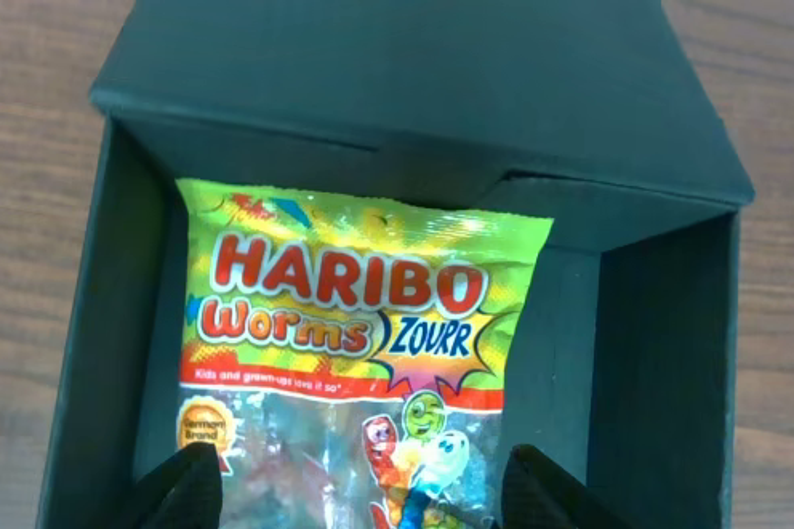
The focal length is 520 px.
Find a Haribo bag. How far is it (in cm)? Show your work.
Location: (356, 294)
Endpoints: (181, 374), (501, 404)
Span in pixels = sqrt((501 - 181)^2 + (404 - 374)^2) = 321 px
Physical span: about 12.5 cm
Distance = focal length * physical span / span in pixels = 520 * 12.5 / 321 = 20.2 cm
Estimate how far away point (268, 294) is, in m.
0.196
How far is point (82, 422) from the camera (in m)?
0.151
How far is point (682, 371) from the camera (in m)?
0.177
